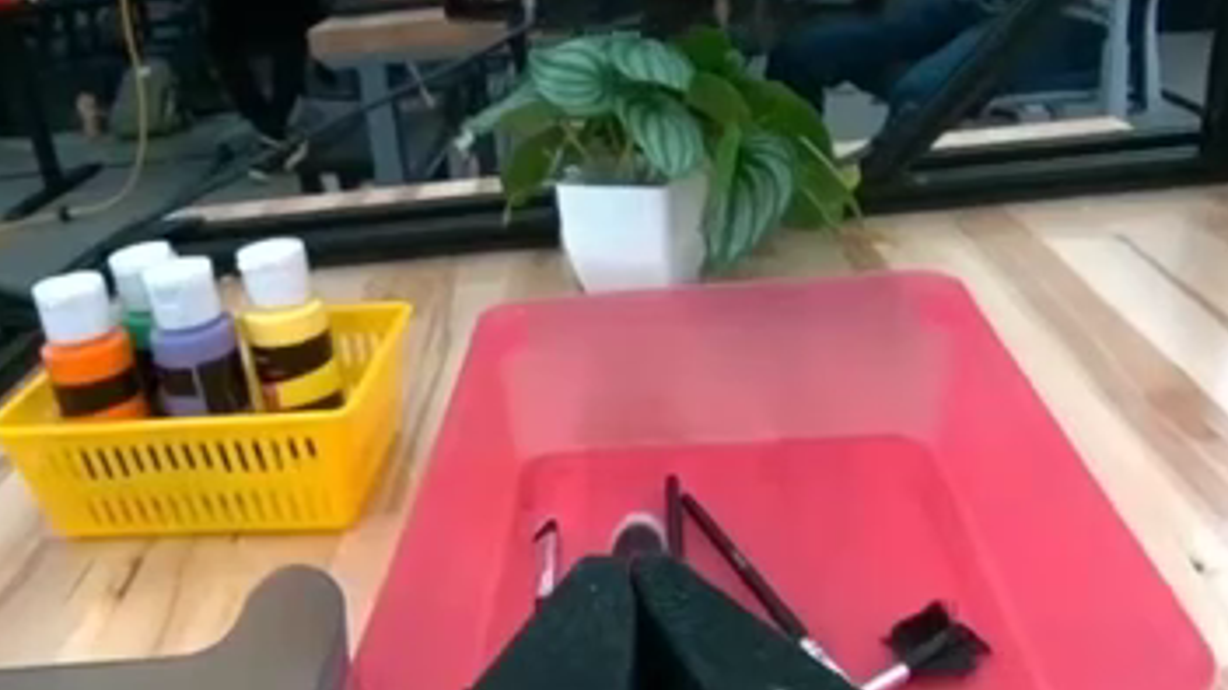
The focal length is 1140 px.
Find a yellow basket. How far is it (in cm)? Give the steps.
Pixel: (197, 474)
Edges: (32, 486), (400, 402)
Span in pixels = sqrt((400 - 32)^2 + (486 - 402)^2) = 377 px
True span ≈ 15.3 cm
Distance = focal length * true span / span in pixels = 1140 * 15.3 / 377 = 46.3 cm
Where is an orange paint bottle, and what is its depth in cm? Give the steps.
Pixel: (89, 348)
Edges: (66, 274), (106, 419)
Span in pixels = sqrt((106 - 66)^2 + (419 - 274)^2) = 150 px
True span ≈ 6.0 cm
Distance = focal length * true span / span in pixels = 1140 * 6.0 / 150 = 45.6 cm
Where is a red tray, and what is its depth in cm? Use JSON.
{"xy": [827, 397], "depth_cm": 47.1}
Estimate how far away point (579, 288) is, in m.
0.68
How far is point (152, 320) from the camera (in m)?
0.47
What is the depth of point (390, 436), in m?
0.51
